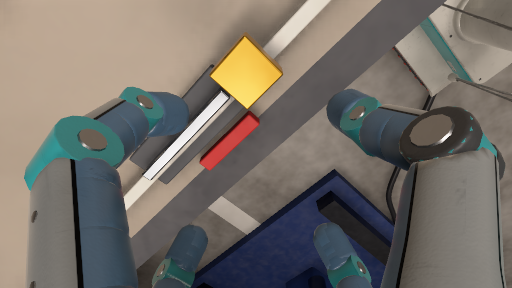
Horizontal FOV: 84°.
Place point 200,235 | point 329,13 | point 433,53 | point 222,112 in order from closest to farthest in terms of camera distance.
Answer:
point 200,235
point 329,13
point 222,112
point 433,53

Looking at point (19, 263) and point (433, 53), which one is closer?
point (19, 263)

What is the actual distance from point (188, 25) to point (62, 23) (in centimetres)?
11.1

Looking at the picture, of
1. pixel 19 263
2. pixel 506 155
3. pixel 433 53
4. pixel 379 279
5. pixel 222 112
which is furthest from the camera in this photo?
pixel 379 279

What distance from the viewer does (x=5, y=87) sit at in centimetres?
28.1

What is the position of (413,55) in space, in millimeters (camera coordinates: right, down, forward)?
(586, -329, 1060)

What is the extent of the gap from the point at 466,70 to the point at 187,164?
1073mm

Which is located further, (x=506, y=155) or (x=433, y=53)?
(x=506, y=155)

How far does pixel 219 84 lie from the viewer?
0.788 ft

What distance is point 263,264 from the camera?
1.75 m

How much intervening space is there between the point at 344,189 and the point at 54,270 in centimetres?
151.1

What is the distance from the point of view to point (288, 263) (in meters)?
1.74

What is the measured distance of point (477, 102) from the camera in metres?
1.29

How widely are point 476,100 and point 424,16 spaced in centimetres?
133.8

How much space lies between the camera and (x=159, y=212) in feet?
1.18

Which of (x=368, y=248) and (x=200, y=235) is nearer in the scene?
(x=200, y=235)

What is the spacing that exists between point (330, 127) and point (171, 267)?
129.7cm

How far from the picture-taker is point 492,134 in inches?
53.71

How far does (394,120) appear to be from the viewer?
72mm

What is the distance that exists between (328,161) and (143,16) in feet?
4.27

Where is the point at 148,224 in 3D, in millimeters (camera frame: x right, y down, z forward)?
(-140, 105, 370)

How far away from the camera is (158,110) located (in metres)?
0.09

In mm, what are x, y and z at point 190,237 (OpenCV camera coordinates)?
(-31, 44, 133)
